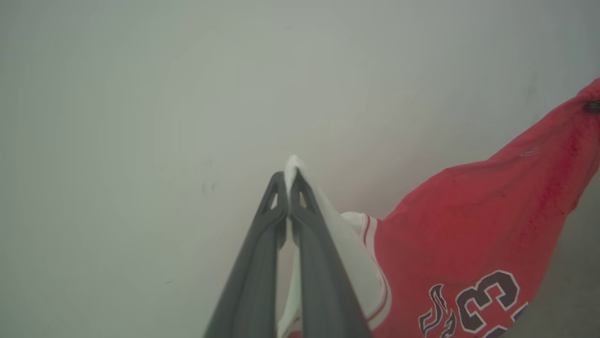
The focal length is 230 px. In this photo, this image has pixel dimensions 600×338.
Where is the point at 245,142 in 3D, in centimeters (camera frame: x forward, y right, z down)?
(28.6, -6.7, -2.2)

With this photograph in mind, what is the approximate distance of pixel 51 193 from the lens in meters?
0.24

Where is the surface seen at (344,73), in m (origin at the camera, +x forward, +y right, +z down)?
(0.297, 0.059, -0.113)

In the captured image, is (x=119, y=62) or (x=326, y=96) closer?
(x=119, y=62)

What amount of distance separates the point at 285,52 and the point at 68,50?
224mm

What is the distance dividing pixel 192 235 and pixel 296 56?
0.27 m

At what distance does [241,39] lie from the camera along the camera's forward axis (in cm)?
25.3

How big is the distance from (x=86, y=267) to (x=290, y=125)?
320 millimetres

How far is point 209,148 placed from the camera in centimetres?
27.6

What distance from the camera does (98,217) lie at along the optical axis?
26.2 cm

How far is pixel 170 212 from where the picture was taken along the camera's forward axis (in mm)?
284

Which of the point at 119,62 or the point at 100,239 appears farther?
the point at 100,239

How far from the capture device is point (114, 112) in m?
0.24

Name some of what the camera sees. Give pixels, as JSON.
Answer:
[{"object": "garment", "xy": [469, 220]}]

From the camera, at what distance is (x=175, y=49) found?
0.782 feet

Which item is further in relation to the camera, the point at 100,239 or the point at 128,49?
the point at 100,239

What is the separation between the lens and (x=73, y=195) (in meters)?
0.25

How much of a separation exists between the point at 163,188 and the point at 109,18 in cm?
19.0
